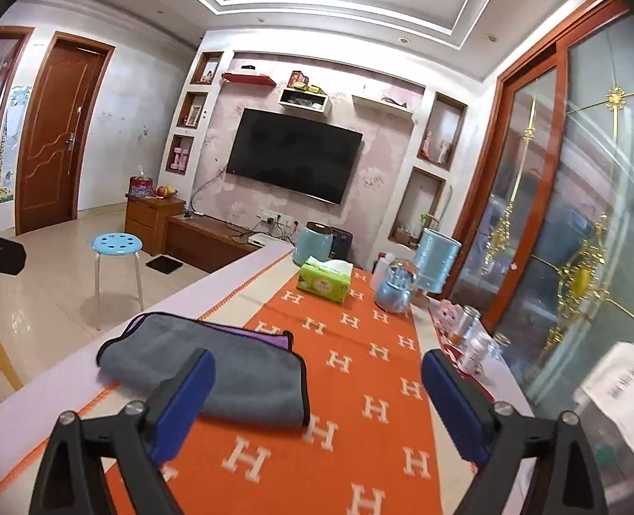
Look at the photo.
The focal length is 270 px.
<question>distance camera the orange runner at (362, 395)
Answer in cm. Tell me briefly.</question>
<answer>The range from the camera to the orange runner at (362, 395) is 40.2 centimetres.</answer>
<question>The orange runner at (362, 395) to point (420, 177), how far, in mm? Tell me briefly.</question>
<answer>A string stretched from the orange runner at (362, 395) to point (420, 177) would measure 2055 millimetres.</answer>
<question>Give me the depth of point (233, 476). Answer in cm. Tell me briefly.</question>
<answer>Relative to the camera, point (233, 476) sits at a depth of 21.0 centimetres.</answer>
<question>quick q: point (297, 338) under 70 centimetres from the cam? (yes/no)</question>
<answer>yes</answer>
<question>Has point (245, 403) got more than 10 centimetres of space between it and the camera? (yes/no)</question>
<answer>yes</answer>
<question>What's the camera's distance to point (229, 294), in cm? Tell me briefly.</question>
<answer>From the viewpoint of this photo, point (229, 294) is 57.9 centimetres away.</answer>
